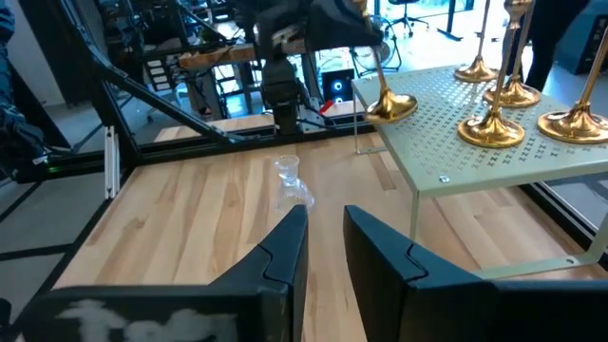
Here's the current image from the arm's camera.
nearer the camera, the point at (215, 182) or the point at (449, 52) - The point at (215, 182).
Euclidean the point at (187, 222)–the point at (449, 52) - 3.528 meters.
the point at (36, 106) depth estimate - 2.415 meters.
farther from camera (the point at (187, 222) vs the point at (486, 216)) - The point at (187, 222).
the point at (229, 245) depth - 0.470 meters.
the point at (123, 264) range from camera - 0.465 meters.
